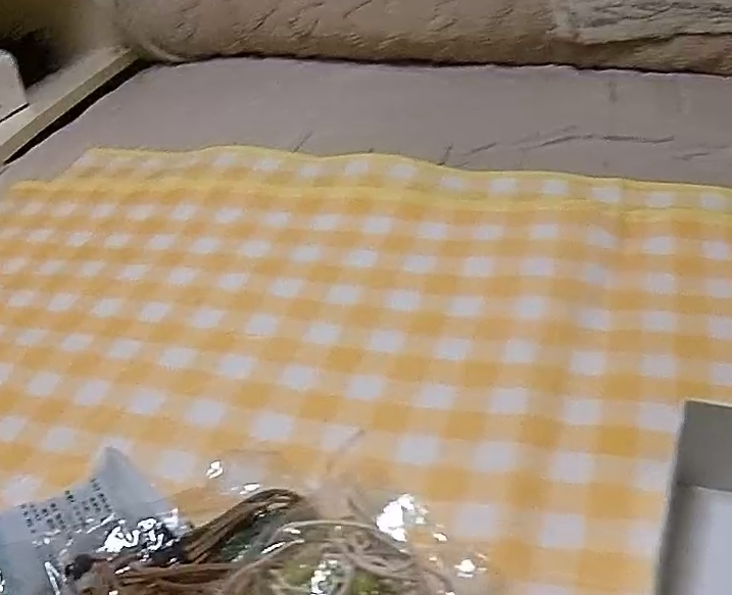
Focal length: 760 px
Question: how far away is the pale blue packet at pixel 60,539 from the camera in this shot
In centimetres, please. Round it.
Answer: 30 cm.

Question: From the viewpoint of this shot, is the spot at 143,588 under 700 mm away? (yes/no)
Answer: Yes.

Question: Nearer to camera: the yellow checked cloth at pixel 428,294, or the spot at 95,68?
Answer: The yellow checked cloth at pixel 428,294.

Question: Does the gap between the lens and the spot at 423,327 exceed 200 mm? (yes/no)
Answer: Yes.

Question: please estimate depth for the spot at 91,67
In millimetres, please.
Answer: 884 mm.

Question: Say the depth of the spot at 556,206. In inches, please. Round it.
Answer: 21 in.

